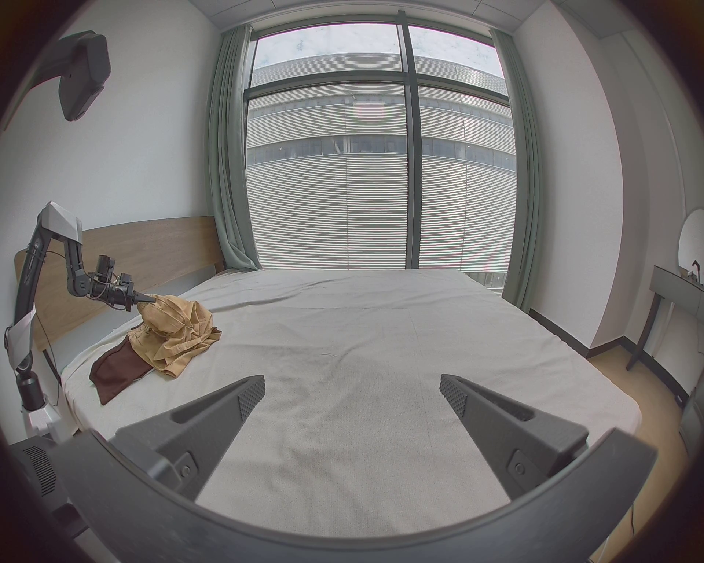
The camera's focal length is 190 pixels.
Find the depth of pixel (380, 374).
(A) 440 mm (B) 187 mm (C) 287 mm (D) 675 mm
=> A
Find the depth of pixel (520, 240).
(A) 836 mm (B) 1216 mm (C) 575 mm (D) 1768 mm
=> B
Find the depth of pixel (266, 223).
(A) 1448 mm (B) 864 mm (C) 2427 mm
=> A
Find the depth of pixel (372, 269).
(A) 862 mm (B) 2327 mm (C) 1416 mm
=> C
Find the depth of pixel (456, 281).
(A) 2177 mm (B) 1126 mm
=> B
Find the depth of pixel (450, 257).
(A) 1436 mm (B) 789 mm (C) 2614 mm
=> A
